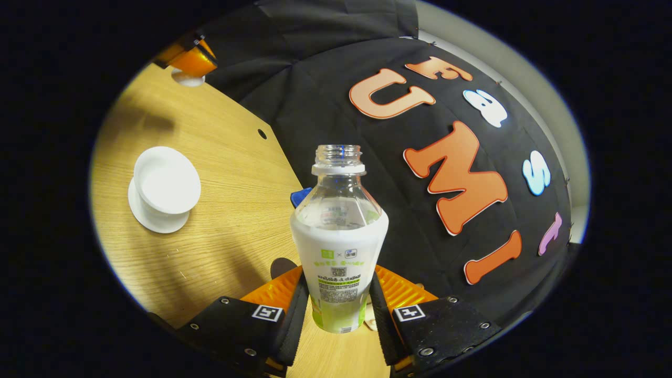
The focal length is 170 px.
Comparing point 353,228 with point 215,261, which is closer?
point 353,228

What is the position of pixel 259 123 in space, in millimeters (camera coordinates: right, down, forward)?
(-327, -334, 602)

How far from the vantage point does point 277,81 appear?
530 mm

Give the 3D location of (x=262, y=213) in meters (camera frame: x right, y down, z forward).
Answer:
(-0.159, 0.047, 0.331)

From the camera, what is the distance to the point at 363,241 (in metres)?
0.084

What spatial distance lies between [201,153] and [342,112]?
1.602 feet

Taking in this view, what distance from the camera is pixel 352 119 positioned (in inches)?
21.59

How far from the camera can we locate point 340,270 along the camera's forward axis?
0.288 feet

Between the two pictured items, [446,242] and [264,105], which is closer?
[446,242]

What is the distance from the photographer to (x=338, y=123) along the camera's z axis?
1.843ft

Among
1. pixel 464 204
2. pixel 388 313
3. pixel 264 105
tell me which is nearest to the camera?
pixel 388 313

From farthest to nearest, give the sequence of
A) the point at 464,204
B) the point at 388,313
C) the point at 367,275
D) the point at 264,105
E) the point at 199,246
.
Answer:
the point at 264,105 > the point at 464,204 > the point at 199,246 > the point at 367,275 > the point at 388,313

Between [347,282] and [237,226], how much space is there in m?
0.233

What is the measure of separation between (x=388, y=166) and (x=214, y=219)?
47.0 centimetres

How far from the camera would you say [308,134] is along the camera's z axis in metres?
0.594

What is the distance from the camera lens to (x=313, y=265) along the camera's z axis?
9.2cm

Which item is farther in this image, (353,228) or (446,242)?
(446,242)

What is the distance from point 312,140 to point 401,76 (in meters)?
0.496

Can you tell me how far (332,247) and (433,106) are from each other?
64.5 cm

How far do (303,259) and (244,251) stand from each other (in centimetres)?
19.0

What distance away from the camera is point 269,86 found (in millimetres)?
536

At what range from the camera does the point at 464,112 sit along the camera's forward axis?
0.423 metres

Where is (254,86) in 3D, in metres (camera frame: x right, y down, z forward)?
(-0.365, -0.533, 0.532)
